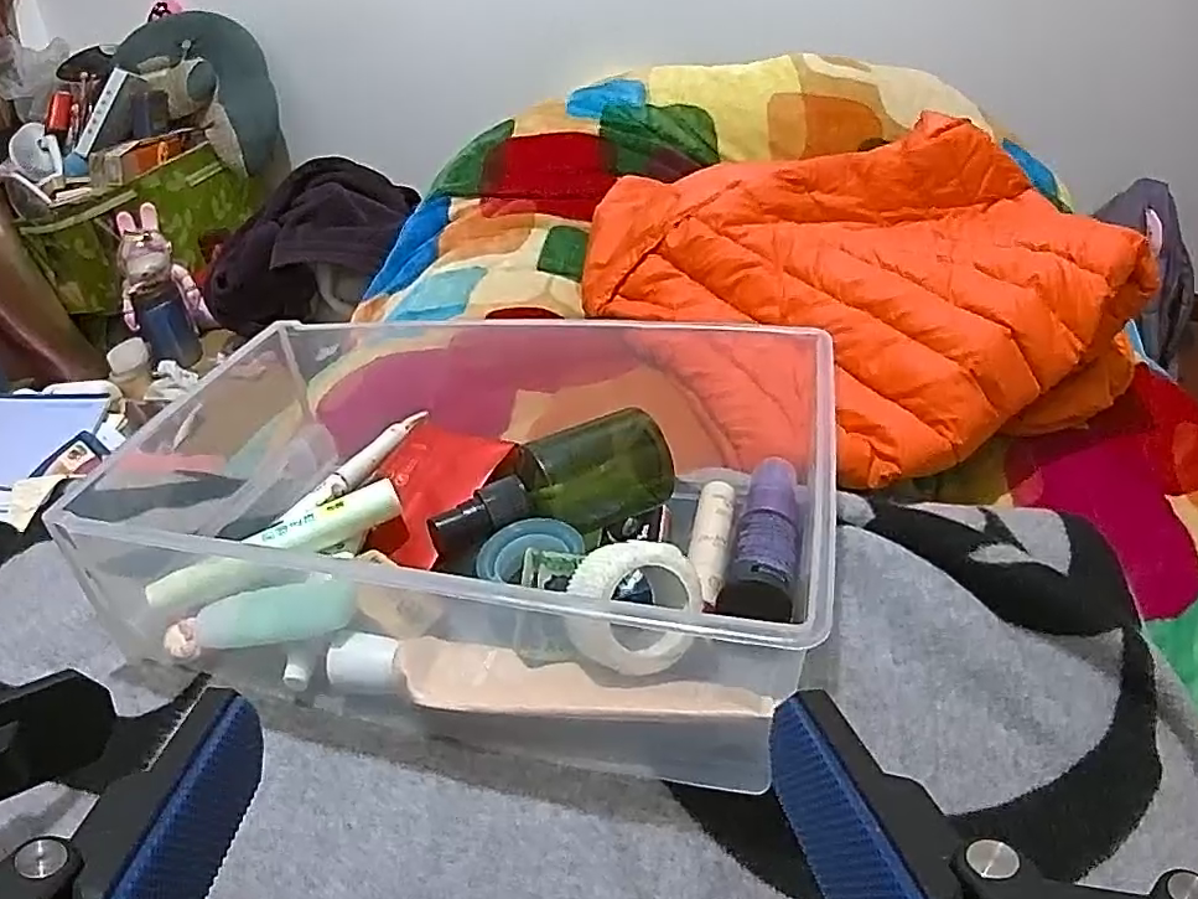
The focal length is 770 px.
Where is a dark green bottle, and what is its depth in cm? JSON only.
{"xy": [597, 473], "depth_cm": 28.8}
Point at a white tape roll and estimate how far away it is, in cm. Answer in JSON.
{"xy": [673, 579], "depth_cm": 22.2}
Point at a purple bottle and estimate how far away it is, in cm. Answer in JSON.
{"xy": [762, 573], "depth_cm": 23.5}
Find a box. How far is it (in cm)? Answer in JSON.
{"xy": [301, 394], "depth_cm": 37.7}
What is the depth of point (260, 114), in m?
1.656
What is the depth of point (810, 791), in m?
0.096
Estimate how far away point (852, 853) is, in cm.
8.0
